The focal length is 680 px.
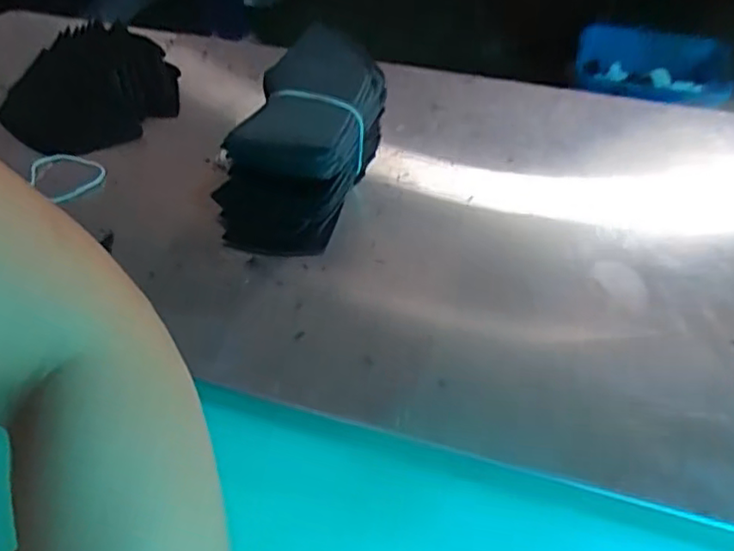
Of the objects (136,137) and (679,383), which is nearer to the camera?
(679,383)

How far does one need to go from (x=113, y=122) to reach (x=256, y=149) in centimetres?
19.2

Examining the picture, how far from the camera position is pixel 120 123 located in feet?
1.80

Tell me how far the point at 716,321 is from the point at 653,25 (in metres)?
1.58

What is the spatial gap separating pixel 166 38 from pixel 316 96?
254mm

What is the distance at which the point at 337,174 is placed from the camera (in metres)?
0.45

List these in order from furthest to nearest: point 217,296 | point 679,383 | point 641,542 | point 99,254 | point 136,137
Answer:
1. point 136,137
2. point 217,296
3. point 679,383
4. point 641,542
5. point 99,254

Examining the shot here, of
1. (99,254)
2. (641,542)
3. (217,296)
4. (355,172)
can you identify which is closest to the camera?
(99,254)

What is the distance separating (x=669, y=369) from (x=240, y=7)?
2.31 meters

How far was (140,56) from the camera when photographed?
0.57m

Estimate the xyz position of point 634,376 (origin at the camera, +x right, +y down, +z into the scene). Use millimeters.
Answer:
(153, 58, 388)

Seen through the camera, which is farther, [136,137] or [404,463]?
[136,137]

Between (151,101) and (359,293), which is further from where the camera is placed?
(151,101)

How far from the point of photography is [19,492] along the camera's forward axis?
9.67 inches

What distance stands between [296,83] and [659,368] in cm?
29.5

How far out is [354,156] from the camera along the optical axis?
1.535ft

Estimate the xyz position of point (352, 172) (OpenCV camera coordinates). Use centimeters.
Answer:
(-1.0, -7.2, 47.1)

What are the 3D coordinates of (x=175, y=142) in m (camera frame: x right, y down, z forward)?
(-0.152, -0.106, 0.534)

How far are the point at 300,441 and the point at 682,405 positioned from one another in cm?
21.3

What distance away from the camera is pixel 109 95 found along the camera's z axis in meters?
0.56

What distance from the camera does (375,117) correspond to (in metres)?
0.48

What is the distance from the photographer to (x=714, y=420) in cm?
36.7

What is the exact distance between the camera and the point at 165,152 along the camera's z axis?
1.733 feet
